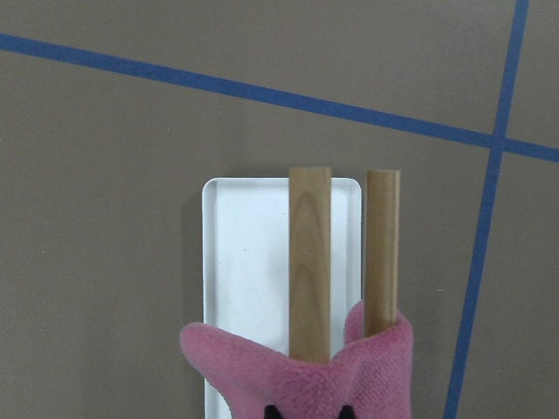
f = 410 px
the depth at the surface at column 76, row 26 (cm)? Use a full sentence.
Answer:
The camera is separated from the surface at column 76, row 26 by 26cm.
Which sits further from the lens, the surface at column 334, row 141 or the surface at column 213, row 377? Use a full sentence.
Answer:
Of the pair the surface at column 213, row 377 and the surface at column 334, row 141, the one farther out is the surface at column 334, row 141.
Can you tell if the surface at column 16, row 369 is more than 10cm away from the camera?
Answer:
yes
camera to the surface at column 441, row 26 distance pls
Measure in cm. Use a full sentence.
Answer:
The distance from the camera to the surface at column 441, row 26 is 29cm.
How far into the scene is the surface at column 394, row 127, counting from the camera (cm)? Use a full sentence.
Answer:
In camera coordinates, the surface at column 394, row 127 has a depth of 28cm.
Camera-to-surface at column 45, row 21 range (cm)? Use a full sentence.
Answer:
The surface at column 45, row 21 is at a depth of 25cm.
